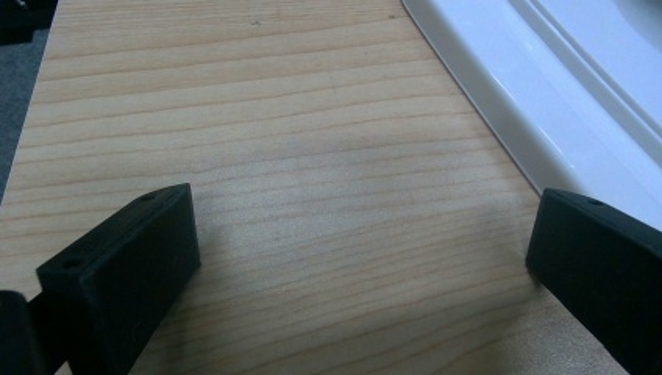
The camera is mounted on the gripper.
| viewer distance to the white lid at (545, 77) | 118 mm |
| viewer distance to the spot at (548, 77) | 119 mm |
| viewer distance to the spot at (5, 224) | 102 mm |
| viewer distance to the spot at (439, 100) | 124 mm |
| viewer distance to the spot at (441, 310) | 94 mm |
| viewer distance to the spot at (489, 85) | 117 mm |
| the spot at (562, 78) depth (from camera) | 121 mm |
